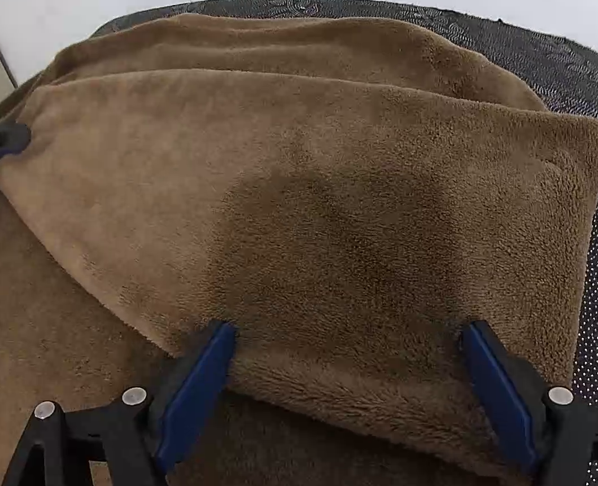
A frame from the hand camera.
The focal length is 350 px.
### Could you estimate how far pixel (245, 30) is from the camera? Use cm.
about 23.9 cm

### Tell me if pixel (139, 402) is farther away than pixel (329, 386). Yes or no?
no

### Next, the distance between pixel (582, 136) and pixel (245, 30). Use cm.
about 24.7 cm

